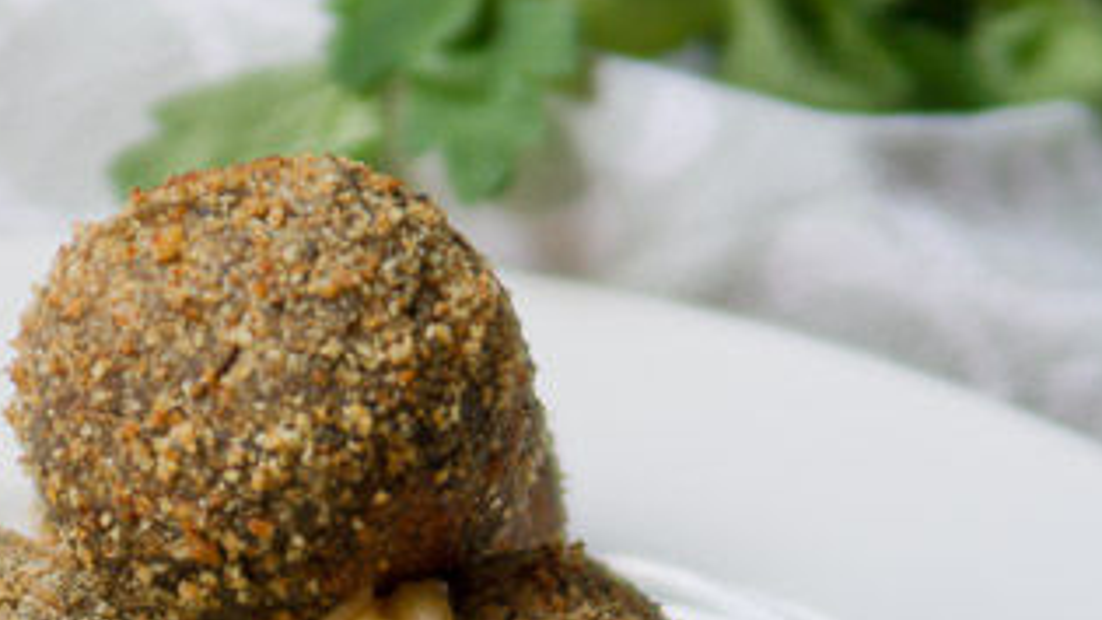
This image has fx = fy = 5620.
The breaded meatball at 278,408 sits 541 mm from the camera.
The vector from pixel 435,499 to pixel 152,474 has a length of 28 mm.
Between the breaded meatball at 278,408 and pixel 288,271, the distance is 15 mm.
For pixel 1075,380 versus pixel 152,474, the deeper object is pixel 1075,380.
